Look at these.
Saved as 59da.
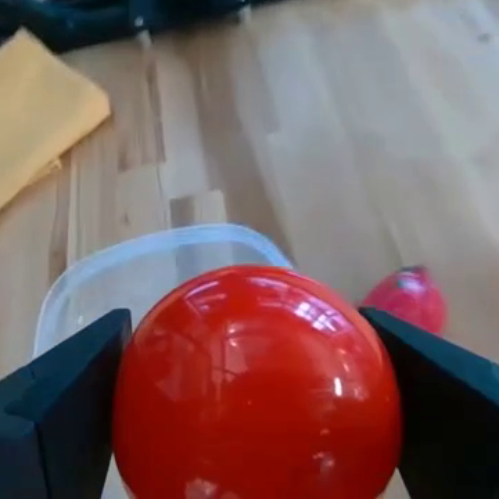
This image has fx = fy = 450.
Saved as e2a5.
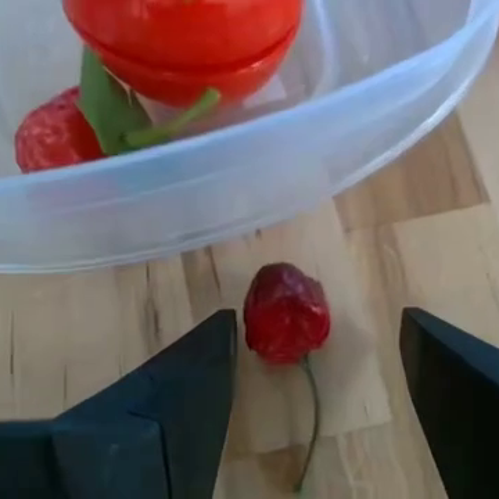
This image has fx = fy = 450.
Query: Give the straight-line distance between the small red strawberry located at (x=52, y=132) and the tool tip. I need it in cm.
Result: 7.4 centimeters.
